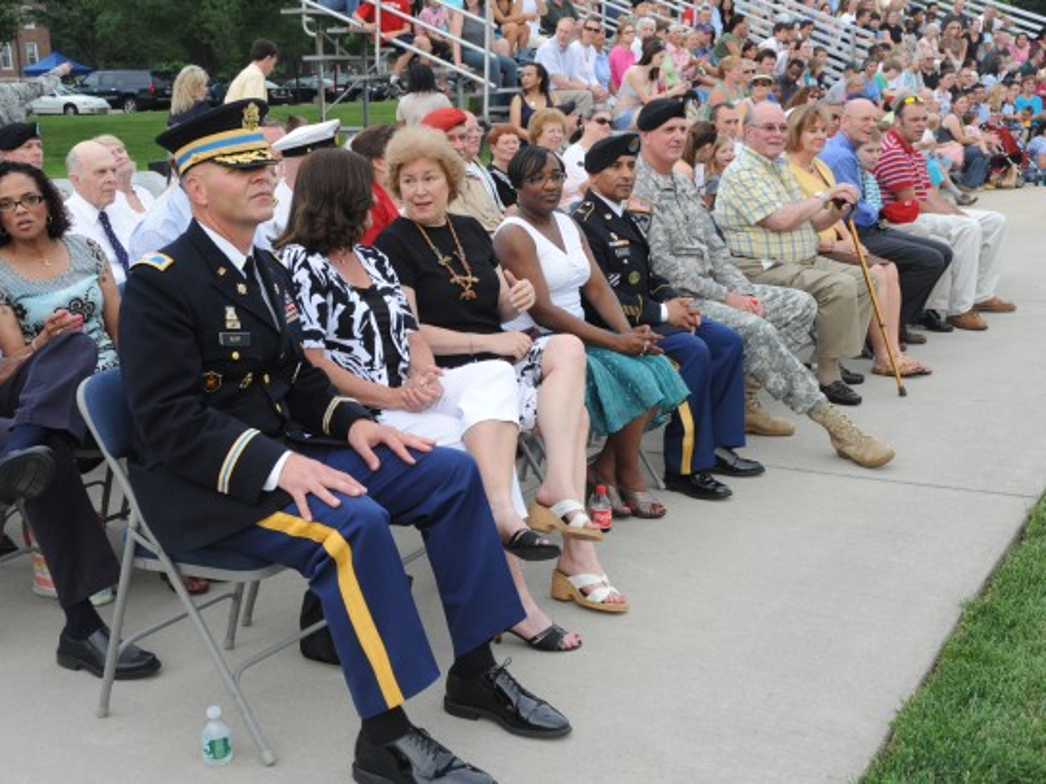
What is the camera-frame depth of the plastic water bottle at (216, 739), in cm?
345.5
